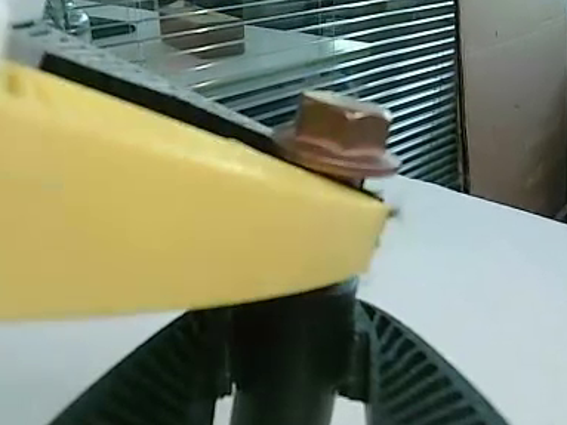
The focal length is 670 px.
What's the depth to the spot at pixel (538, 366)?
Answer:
36.5 centimetres
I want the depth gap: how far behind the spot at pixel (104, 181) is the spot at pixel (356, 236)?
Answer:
3.6 centimetres
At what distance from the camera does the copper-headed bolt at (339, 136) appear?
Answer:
11.3 centimetres
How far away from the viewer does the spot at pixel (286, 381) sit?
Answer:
12.3 centimetres
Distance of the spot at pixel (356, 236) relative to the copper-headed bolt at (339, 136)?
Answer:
1.7 centimetres
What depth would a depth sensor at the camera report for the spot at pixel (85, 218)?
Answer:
7.6 centimetres
